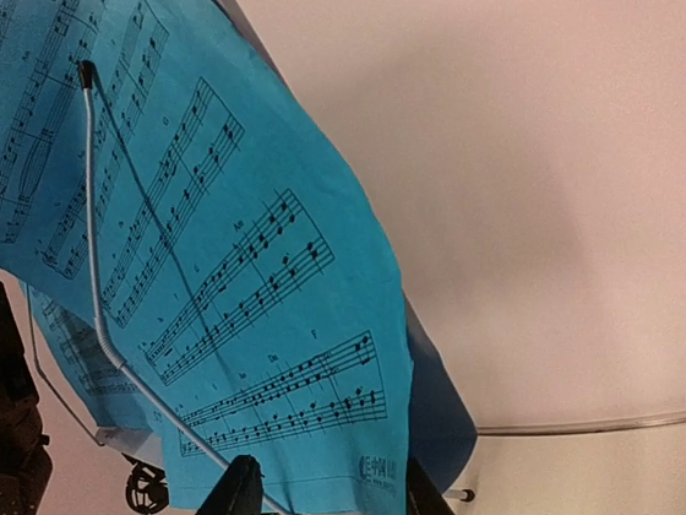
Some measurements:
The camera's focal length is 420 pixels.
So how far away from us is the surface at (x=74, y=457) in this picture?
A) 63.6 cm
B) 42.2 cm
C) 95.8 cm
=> A
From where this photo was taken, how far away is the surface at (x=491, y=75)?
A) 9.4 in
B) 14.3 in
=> B
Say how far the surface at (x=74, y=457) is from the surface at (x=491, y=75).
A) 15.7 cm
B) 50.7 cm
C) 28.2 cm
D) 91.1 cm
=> D
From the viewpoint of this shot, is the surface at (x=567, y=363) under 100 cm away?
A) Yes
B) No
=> A
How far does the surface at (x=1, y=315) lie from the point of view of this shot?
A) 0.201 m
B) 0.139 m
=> A
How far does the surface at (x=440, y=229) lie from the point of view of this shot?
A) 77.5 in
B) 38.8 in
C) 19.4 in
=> C
